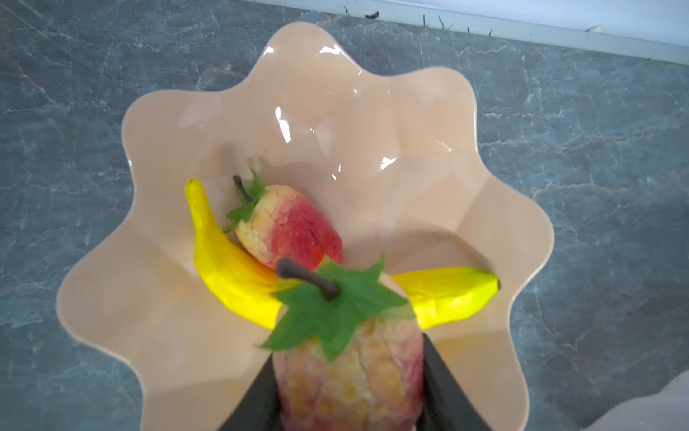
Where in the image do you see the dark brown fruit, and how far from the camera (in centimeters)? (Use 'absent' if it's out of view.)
absent
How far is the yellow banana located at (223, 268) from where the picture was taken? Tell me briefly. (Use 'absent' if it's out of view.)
14.1 centimetres.
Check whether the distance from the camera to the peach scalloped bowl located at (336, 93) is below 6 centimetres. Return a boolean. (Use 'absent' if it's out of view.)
false
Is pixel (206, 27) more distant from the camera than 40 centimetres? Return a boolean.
false
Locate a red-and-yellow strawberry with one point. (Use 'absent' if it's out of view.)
(346, 376)
